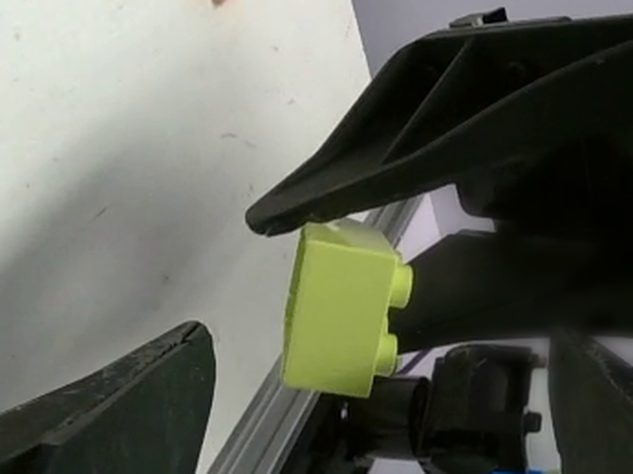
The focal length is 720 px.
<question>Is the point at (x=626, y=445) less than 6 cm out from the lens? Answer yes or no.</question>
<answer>No.</answer>
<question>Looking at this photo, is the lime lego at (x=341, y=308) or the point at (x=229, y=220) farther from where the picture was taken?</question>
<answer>The point at (x=229, y=220).</answer>
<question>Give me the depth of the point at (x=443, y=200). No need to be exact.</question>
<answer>75 cm.</answer>
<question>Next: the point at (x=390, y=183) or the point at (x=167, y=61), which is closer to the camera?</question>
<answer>The point at (x=390, y=183).</answer>
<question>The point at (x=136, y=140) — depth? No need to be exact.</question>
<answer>36 cm.</answer>
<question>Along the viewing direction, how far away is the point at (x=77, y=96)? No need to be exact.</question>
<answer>33 cm.</answer>
